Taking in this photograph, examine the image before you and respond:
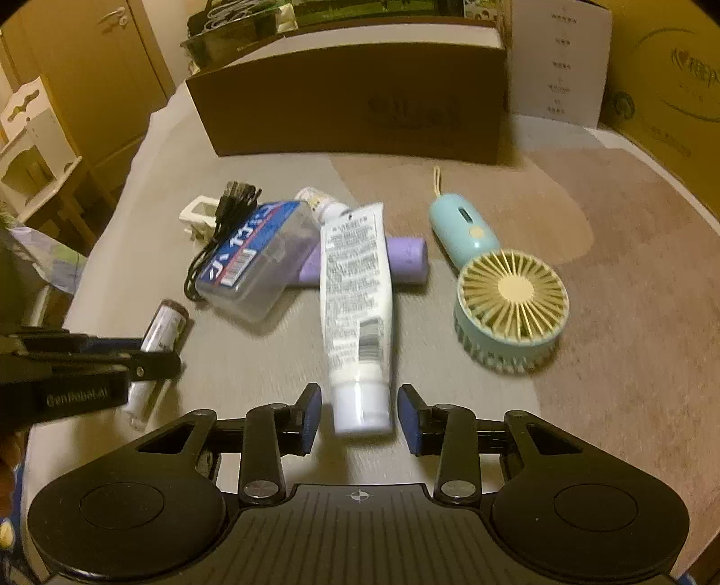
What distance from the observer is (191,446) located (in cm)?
6.9

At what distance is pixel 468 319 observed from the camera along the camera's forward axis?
0.530 feet

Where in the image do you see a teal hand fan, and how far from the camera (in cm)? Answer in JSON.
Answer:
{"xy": [509, 302], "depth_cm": 15.9}

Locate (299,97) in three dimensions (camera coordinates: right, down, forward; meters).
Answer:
(-0.060, -0.210, 0.281)

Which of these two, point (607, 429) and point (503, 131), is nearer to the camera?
point (607, 429)

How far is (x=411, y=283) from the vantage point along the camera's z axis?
0.205m

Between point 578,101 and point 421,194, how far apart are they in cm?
28.9

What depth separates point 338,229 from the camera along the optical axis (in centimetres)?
20.4

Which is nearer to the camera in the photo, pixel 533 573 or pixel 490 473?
pixel 533 573

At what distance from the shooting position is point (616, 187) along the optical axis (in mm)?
249

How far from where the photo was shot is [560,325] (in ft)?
0.486

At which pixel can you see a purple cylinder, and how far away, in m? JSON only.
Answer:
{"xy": [407, 261], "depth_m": 0.195}

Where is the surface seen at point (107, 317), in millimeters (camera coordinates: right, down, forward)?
(-234, 5, 247)

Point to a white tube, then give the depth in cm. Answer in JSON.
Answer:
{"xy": [358, 306], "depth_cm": 15.8}

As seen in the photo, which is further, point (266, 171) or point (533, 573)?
point (266, 171)

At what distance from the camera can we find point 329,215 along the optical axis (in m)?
0.233

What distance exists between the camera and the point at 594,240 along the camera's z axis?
0.707 ft

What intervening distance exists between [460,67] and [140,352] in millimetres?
308

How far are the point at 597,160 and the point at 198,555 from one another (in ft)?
1.404

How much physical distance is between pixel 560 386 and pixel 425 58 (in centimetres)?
26.1
